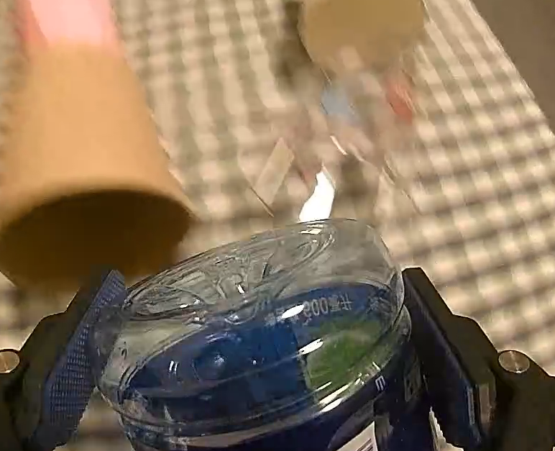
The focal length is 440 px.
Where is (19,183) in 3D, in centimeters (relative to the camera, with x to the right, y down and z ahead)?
(-10.9, -1.5, 16.4)

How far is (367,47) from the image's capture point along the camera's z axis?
24.3cm

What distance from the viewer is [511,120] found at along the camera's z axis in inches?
10.21

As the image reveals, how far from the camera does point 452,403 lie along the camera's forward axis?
3.08 inches

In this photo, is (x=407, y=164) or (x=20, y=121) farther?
(x=407, y=164)

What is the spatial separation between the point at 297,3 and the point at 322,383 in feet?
0.964

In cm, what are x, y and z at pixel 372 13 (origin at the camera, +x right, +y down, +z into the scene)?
(5.5, -11.8, 22.6)

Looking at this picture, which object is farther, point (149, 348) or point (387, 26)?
point (387, 26)

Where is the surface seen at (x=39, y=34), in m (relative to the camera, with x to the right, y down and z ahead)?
(-0.145, -0.111, 0.221)

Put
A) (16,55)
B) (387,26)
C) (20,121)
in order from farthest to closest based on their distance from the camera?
(16,55) → (387,26) → (20,121)

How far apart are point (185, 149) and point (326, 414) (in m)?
0.206

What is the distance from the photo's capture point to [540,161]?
0.249 meters

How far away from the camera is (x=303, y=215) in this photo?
23.9 centimetres

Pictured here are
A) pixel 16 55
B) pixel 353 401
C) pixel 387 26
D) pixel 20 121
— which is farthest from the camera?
pixel 16 55

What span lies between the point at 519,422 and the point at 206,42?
288 mm

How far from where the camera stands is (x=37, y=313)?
0.216 meters

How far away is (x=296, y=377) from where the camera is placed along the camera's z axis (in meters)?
0.075

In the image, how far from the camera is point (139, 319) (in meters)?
0.086

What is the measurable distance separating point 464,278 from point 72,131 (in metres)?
0.207

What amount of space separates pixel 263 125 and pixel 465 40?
16.7 cm

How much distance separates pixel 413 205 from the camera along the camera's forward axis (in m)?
0.241

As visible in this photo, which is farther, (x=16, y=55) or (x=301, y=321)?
(x=16, y=55)

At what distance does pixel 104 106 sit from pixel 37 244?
7.5 cm
